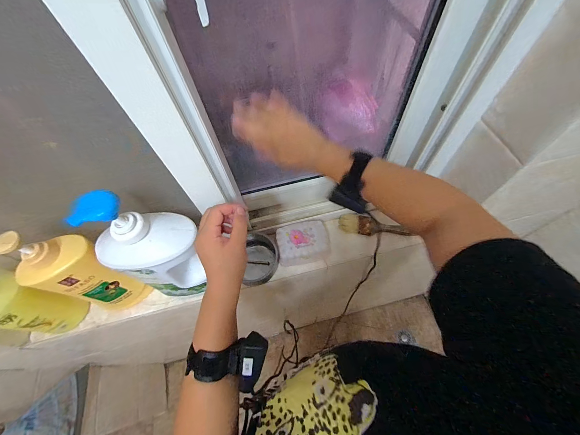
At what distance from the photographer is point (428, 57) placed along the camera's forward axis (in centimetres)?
35.8

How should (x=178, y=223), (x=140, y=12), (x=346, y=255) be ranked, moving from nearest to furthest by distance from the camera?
(x=140, y=12)
(x=178, y=223)
(x=346, y=255)

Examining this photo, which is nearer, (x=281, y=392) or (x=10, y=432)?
(x=281, y=392)

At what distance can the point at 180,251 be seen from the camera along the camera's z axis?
1.157ft

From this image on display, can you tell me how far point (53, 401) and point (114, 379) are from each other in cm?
27.5

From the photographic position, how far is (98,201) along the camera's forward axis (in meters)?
0.282

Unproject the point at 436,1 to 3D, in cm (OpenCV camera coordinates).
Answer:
(18.7, -27.5, 31.3)

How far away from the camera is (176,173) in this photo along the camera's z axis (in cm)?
33.2

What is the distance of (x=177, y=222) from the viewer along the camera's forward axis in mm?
358

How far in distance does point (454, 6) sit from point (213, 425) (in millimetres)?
596

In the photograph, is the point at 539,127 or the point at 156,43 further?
the point at 539,127

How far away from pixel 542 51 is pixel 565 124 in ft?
0.300

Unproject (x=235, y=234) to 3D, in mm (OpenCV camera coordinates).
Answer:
(-67, 21, 301)

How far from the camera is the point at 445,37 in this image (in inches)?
13.15

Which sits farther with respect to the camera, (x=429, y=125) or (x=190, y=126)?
(x=429, y=125)

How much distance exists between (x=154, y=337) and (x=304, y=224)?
1.055 metres

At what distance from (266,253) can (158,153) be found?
30.7 centimetres

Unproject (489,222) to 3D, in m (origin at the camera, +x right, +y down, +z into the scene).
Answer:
(0.229, 0.006, 0.282)

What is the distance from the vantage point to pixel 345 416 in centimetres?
23.7

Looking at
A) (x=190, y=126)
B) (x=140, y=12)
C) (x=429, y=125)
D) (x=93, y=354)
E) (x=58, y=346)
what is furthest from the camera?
(x=93, y=354)

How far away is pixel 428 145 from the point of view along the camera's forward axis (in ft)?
1.531

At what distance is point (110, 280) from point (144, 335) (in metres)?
0.878

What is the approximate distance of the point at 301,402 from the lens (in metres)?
0.279
